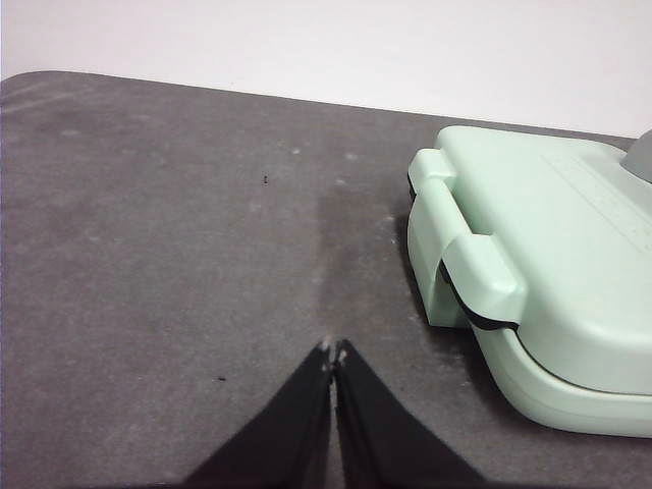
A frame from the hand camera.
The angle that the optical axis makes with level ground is 34 degrees.
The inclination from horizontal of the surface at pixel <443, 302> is 79 degrees.
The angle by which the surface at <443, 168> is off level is 9 degrees.
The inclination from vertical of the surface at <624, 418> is 11 degrees.
